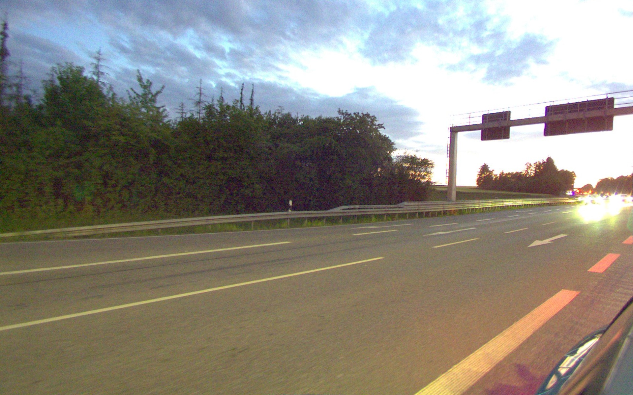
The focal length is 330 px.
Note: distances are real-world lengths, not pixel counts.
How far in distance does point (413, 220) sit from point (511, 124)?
13774mm

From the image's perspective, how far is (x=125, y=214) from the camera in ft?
50.4

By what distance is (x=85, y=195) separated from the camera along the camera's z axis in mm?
15098

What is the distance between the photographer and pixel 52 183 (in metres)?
15.2

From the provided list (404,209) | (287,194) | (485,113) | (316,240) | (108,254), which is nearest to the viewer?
(108,254)

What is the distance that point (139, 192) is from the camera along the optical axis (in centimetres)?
1704

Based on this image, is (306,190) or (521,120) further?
(521,120)

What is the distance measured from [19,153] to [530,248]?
1895cm

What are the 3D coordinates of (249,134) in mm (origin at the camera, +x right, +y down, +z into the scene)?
(-3939, -3627, 20641)

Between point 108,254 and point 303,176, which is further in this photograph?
point 303,176

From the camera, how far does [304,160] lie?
74.2 ft

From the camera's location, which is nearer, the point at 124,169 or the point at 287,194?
the point at 124,169

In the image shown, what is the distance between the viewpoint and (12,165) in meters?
13.3

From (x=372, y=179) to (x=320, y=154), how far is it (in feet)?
18.9

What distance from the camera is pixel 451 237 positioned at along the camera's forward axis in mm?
11578

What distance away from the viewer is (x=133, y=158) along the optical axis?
16223 millimetres

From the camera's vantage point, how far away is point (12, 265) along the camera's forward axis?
22.3 ft

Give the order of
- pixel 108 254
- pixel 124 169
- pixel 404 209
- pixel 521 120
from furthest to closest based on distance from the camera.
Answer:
pixel 521 120 > pixel 404 209 > pixel 124 169 > pixel 108 254

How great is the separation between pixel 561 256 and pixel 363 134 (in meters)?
17.3

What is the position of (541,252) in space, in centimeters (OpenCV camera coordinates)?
(600, 148, 858)

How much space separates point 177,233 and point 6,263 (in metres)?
6.18

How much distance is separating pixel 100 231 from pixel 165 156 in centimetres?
618

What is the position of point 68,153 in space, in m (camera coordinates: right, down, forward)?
(-11.86, -1.90, 15.92)
